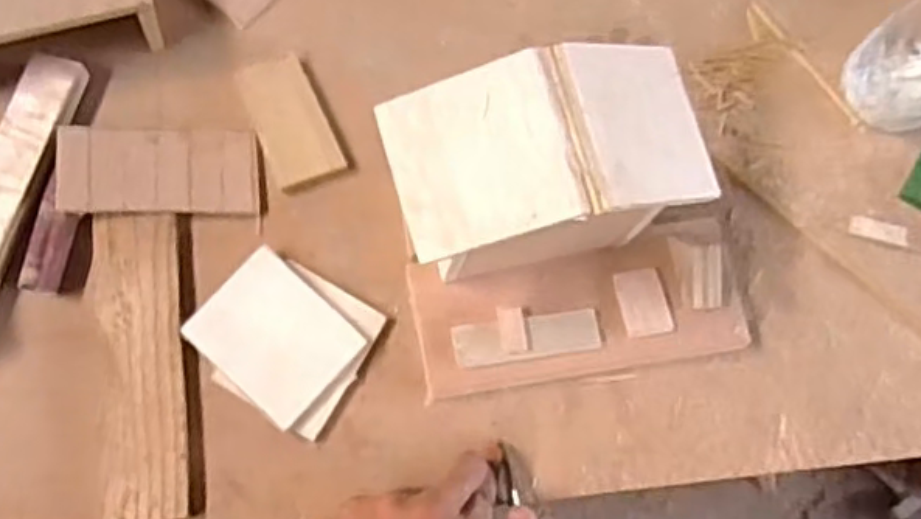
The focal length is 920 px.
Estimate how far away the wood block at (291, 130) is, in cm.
60.3
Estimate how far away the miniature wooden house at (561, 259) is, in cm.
50.6
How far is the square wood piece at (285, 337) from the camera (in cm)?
55.7
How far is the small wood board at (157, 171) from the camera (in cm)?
58.5
